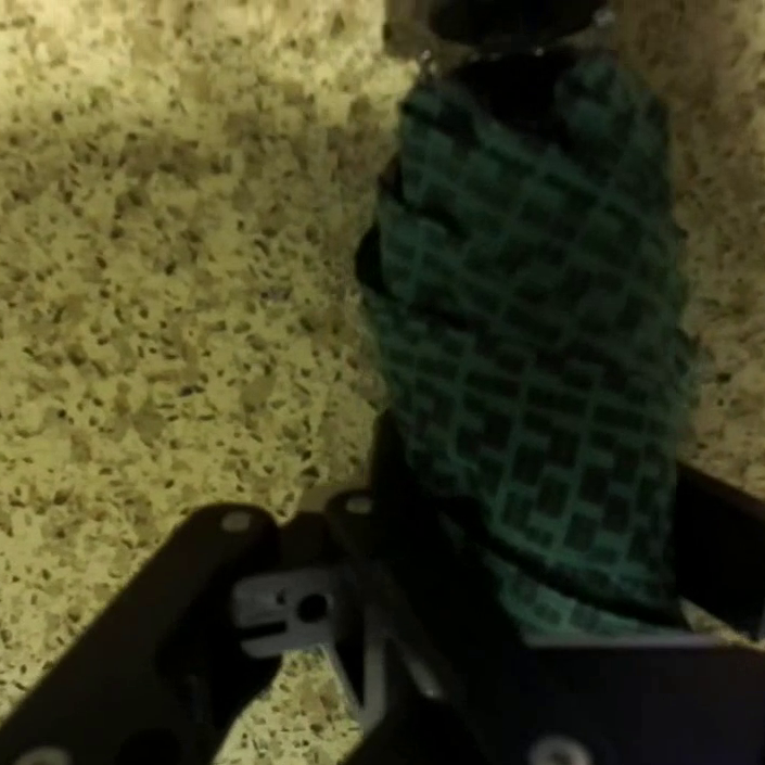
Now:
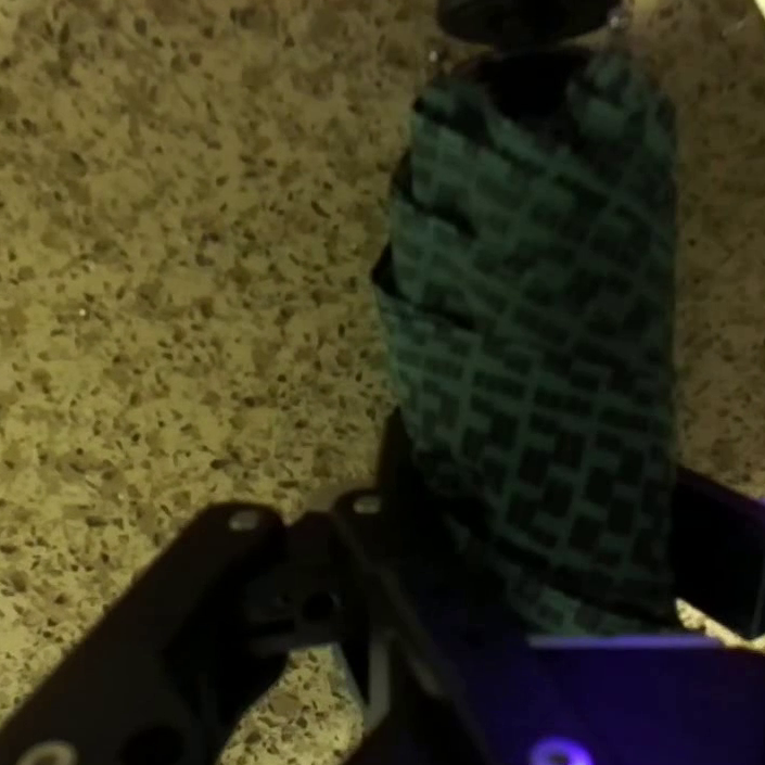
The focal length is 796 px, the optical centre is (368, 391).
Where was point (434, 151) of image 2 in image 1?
moved
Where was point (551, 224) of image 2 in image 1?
moved
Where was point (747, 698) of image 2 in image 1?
on the gripper
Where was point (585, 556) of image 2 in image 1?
moved
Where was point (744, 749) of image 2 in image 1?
on the gripper
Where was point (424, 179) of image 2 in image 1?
moved
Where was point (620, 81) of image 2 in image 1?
moved
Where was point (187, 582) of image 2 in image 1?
on the gripper
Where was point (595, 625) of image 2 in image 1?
moved
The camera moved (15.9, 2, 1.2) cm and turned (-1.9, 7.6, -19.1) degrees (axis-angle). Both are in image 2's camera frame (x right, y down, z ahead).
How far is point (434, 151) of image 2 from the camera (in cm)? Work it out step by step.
Same point in image 1: it moved, so can't triangulate
Depth by eye ~ 12.8 cm
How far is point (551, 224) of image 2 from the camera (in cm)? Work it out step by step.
Same point in image 1: it moved, so can't triangulate
Depth by eye ~ 12.4 cm
